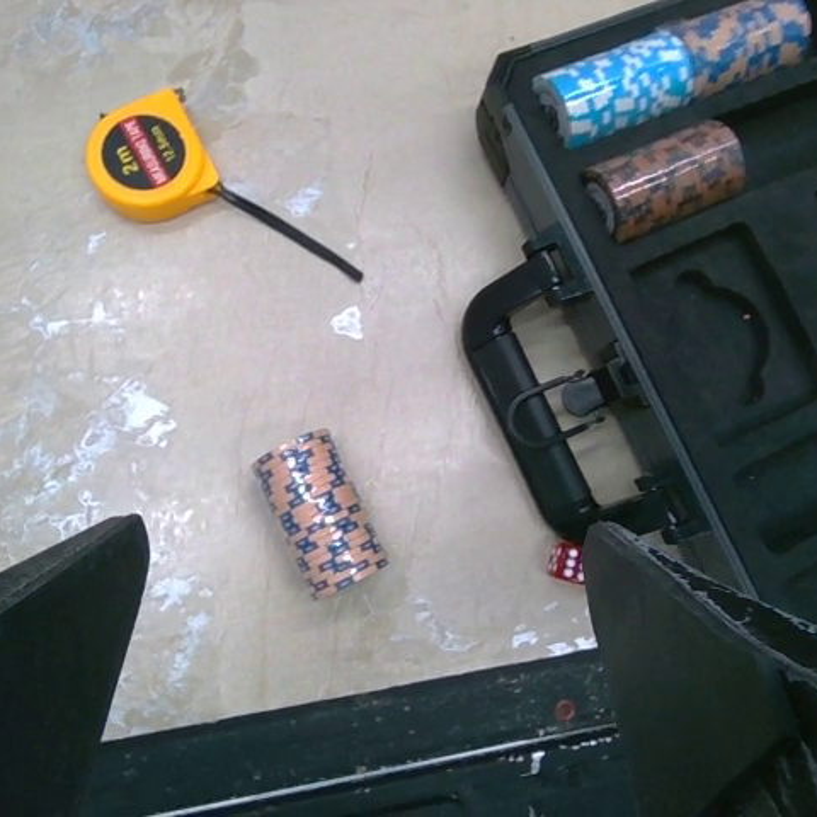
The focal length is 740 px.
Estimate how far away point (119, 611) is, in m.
0.132
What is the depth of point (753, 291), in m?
0.356
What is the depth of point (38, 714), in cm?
10.2
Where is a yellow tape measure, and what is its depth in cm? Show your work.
Position in the image: (148, 162)
Opposite edges: (121, 107), (173, 216)
Apparent size = √((173 − 121)² + (216 − 107)²) = 121 px
Physical size ≈ 5.8 cm
Distance = focal length × physical size / apparent size = 740 × 5.8 / 121 = 35.5 cm
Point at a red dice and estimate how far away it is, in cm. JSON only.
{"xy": [564, 565], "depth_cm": 35.0}
